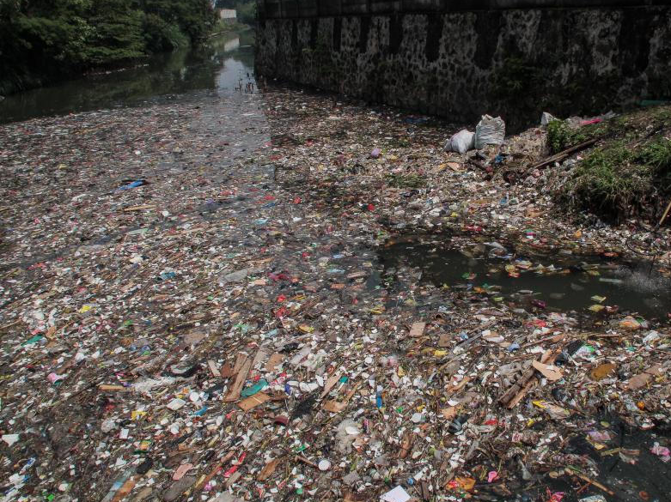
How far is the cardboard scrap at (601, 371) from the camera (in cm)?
347.5
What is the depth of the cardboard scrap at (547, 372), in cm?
351.0
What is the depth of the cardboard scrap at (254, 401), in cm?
355.7
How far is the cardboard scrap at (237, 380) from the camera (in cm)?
376.6
